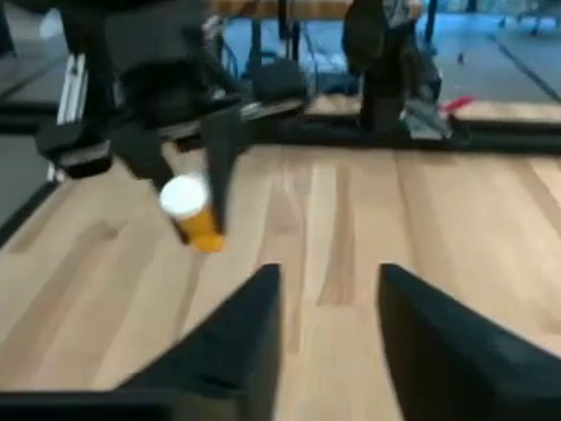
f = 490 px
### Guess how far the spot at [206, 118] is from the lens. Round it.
The camera is 32 cm from the spot at [206, 118].

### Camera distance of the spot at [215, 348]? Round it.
It's roughly 7 cm from the lens.

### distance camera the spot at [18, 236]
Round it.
Maybe 46 cm.

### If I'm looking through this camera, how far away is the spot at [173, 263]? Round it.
That's 43 cm.

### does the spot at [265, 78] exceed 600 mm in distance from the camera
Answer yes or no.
no

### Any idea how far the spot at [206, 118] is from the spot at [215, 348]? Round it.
~27 cm

